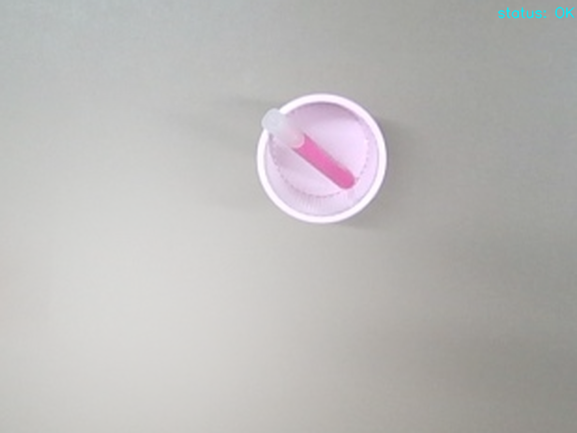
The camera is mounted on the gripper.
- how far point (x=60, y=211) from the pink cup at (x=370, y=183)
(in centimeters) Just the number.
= 27.0
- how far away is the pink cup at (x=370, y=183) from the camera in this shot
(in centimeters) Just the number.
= 51.1
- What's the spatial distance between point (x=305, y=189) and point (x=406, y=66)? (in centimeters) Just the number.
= 12.9
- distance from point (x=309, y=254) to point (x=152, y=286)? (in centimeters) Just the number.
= 13.7
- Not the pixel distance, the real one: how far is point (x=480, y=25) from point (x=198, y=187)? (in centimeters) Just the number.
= 26.4
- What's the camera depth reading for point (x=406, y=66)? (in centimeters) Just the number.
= 58.6
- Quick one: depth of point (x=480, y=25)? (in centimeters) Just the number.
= 57.8
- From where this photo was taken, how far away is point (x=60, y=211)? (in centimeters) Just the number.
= 61.5
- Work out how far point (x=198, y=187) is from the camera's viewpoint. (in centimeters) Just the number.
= 60.7
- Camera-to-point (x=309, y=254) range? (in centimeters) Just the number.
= 61.3
